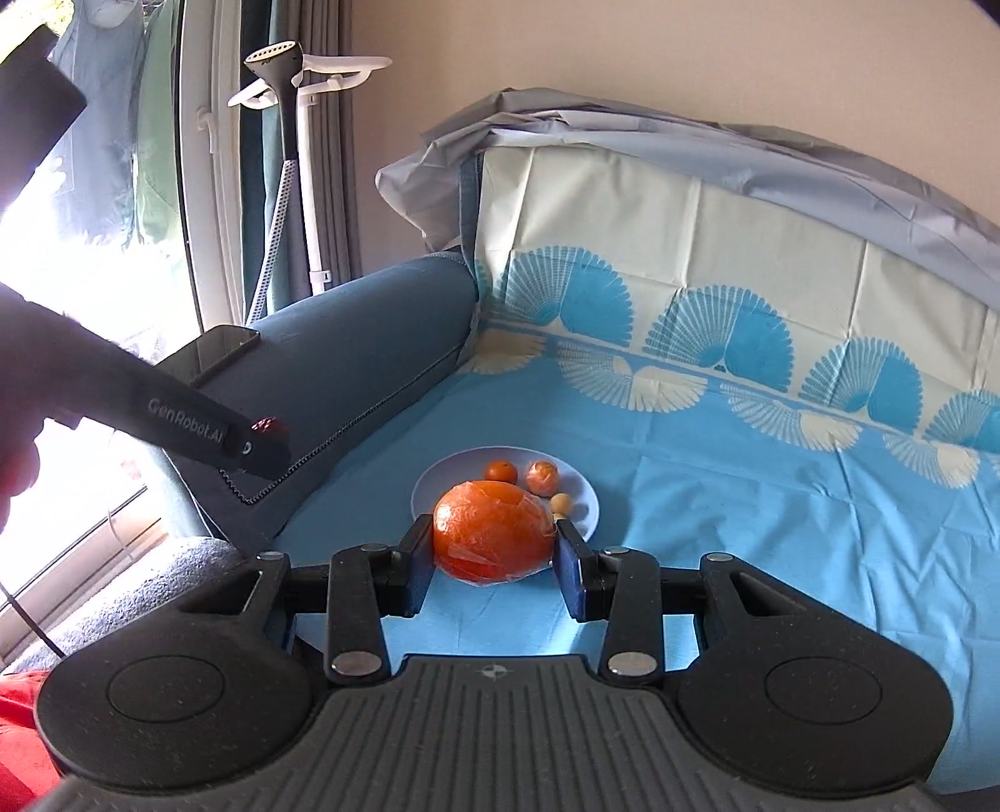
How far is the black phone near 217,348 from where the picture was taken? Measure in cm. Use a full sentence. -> The camera sees the black phone near 217,348 at a depth of 43.9 centimeters.
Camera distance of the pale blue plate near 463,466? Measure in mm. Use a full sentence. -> Looking through the camera, the pale blue plate near 463,466 is about 523 millimeters away.
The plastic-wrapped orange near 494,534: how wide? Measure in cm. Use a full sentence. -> The real-world width of the plastic-wrapped orange near 494,534 is close to 3.4 centimeters.
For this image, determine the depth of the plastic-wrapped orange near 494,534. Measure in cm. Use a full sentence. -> The distance from the camera to the plastic-wrapped orange near 494,534 is 12.1 centimeters.
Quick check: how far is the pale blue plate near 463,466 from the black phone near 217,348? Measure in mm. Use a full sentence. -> The actual distance between the pale blue plate near 463,466 and the black phone near 217,348 is close to 308 millimeters.
